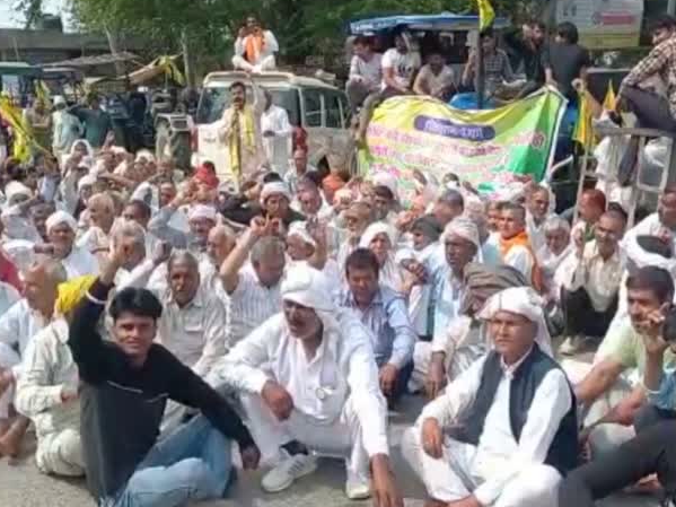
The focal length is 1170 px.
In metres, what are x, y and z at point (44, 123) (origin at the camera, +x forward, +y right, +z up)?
(19.96, -5.03, 2.23)

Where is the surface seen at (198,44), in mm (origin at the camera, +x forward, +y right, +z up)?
(23037, -2768, 4130)

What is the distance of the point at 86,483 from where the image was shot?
205 inches

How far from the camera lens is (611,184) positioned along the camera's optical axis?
8.93 meters

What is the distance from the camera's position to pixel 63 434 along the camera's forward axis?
17.0ft

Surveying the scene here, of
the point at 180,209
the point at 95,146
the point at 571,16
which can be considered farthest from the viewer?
the point at 571,16

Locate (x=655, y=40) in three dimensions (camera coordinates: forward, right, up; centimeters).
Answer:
(856, 233, 156)

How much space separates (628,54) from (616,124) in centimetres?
1554

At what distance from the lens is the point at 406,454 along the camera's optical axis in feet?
16.0

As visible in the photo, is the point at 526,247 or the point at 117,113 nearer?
the point at 526,247

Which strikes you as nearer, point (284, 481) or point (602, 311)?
point (284, 481)

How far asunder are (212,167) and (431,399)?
26.5 ft

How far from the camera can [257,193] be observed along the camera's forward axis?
374 inches

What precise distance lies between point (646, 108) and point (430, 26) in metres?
7.39

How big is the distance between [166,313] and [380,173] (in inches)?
204

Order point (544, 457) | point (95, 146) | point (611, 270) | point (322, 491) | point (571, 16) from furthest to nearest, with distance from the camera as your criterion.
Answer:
1. point (571, 16)
2. point (95, 146)
3. point (611, 270)
4. point (322, 491)
5. point (544, 457)

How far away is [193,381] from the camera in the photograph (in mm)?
4775

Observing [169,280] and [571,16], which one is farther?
[571,16]

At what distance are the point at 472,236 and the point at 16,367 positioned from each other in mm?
2509

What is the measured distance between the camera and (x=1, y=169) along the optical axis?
13.2m

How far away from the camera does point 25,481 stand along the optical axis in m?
5.29

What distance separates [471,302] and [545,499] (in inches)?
60.2

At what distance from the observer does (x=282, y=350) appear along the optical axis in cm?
519
